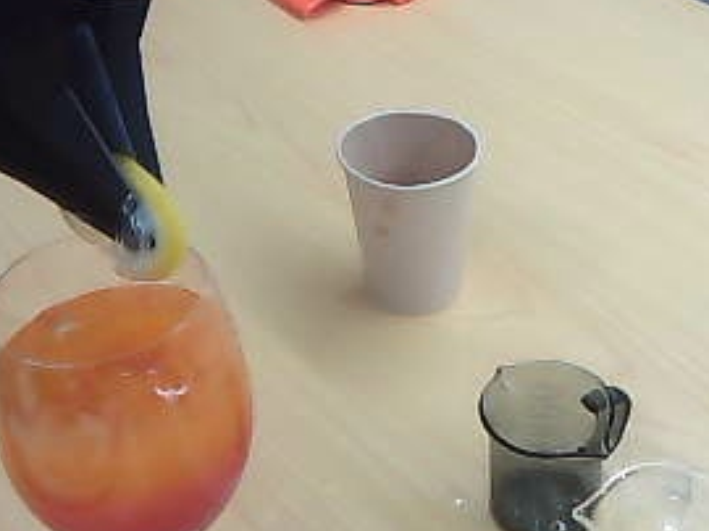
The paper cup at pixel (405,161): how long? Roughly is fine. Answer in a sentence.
A ruler laid along the paper cup at pixel (405,161) would read about 109 mm.
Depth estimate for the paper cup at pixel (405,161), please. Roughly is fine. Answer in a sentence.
The photo places the paper cup at pixel (405,161) at a depth of 664 mm.
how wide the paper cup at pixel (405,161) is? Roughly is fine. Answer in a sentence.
For the paper cup at pixel (405,161), the width is 60 mm.
